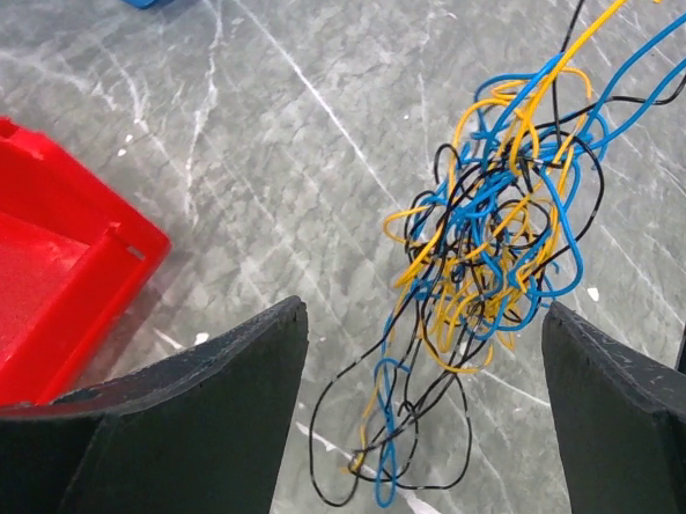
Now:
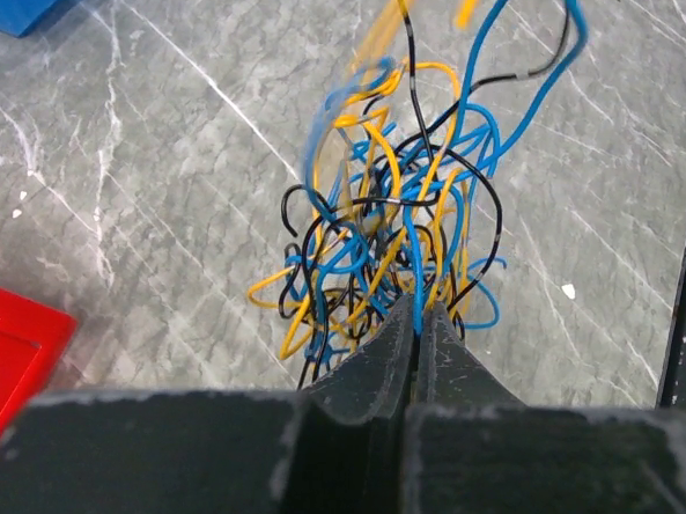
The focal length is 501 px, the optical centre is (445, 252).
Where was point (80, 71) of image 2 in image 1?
[187, 43]
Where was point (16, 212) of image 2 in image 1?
[122, 151]
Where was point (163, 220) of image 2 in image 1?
[245, 177]
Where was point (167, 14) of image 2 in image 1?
[265, 8]
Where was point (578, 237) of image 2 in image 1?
[605, 249]
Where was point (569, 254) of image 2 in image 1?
[596, 261]
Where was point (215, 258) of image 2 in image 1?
[287, 217]
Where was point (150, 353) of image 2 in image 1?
[223, 288]
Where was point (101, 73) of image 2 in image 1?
[204, 48]
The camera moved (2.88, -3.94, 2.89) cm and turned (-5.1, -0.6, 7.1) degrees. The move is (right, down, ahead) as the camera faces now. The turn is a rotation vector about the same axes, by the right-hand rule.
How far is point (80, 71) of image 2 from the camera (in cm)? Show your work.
Same point in image 1: (187, 43)
Lens distortion: small
Without the rotation = (187, 43) rotated by (5.1, 0.6, -7.1) degrees = (156, 25)
Shift in x = 156 - 80 = 76 px
Pixels from centre = 156 - 445 = -289 px
Depth = (focal length * move right - pixels from centre * move ahead) / shift = (501 * 2.88 - (-289) * 2.89) / 76 = (1442.88 - (-835.21)) / 76 = 2278.09 / 76 = 30.0 cm
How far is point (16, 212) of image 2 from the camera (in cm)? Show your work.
Same point in image 1: (122, 151)
Lens distortion: small
Without the rotation = (122, 151) rotated by (5.1, 0.6, -7.1) degrees = (111, 146)
Shift in x = 111 - 16 = 95 px
Pixels from centre = 111 - 445 = -334 px
Depth = (focal length * move right - pixels from centre * move ahead) / shift = (501 * 2.88 - (-334) * 2.89) / 95 = (1442.88 - (-965.26)) / 95 = 2408.14 / 95 = 25.3 cm
